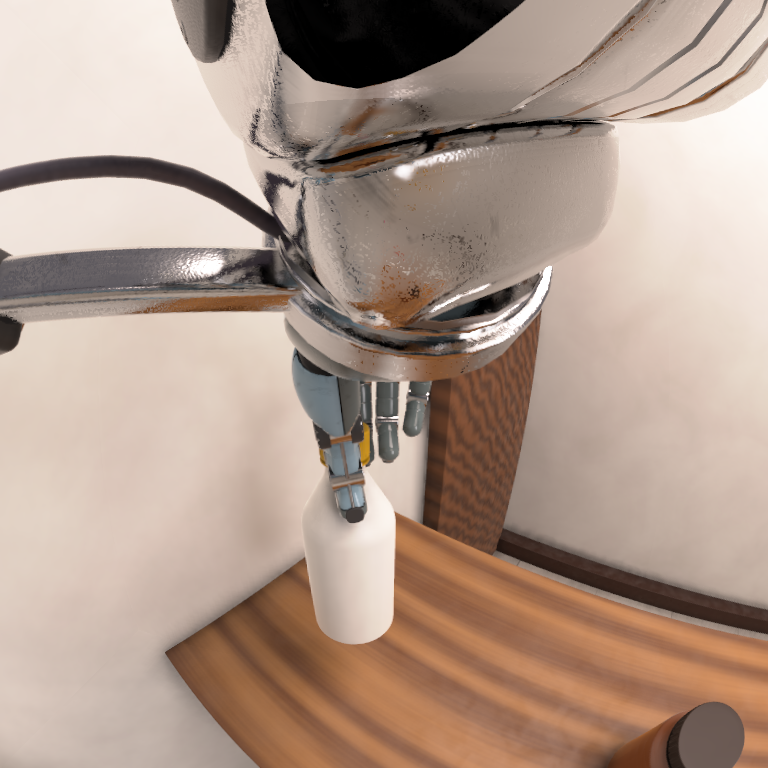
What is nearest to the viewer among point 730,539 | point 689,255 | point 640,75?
point 640,75

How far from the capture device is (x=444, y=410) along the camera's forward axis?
626 millimetres

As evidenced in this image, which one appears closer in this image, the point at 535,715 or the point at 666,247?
the point at 535,715

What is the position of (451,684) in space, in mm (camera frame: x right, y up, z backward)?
(71, -315, -285)

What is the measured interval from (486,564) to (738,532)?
46.21 inches

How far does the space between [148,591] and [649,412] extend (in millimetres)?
1259

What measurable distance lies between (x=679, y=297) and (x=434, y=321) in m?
1.126

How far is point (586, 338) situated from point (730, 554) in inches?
39.90

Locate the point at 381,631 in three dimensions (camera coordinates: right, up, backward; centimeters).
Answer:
(-0.2, -19.7, -24.3)

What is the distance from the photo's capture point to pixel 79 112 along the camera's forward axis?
0.141 metres

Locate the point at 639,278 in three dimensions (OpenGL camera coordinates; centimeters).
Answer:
(73.8, 30.5, -84.0)

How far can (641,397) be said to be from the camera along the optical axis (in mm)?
932

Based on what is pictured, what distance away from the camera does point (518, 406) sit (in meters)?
1.020

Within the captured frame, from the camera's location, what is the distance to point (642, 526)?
3.323 ft

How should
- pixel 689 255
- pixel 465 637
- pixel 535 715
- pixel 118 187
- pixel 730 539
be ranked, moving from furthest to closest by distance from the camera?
pixel 730 539
pixel 689 255
pixel 465 637
pixel 535 715
pixel 118 187

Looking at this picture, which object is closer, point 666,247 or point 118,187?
point 118,187

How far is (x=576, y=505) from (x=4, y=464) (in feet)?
4.835

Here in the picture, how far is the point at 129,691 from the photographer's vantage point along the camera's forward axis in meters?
0.246

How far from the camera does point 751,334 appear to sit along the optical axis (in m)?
0.649

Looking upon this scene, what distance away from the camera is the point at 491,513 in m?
1.097

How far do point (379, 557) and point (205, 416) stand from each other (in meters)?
0.202

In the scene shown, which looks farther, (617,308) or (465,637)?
(617,308)

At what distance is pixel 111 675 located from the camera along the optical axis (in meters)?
0.229
